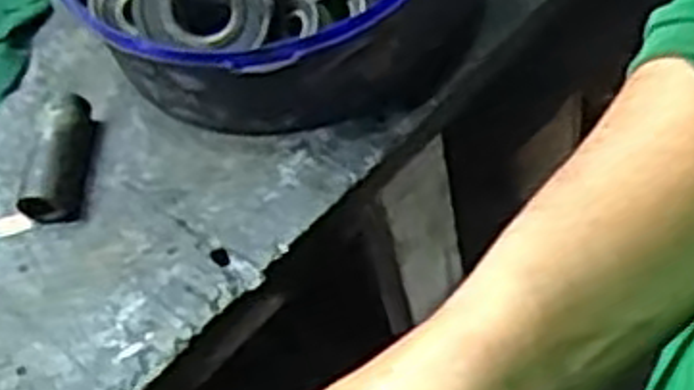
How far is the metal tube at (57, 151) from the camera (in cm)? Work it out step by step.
Endpoints: (80, 94), (45, 225)
Real size ≈ 7.5 cm
Apparent size = sqrt((80 - 45)^2 + (225 - 94)^2) = 136 px
Focal length ≈ 1100 px
Depth = focal length * real size / apparent size = 1100 * 7.5 / 136 = 60.7 cm
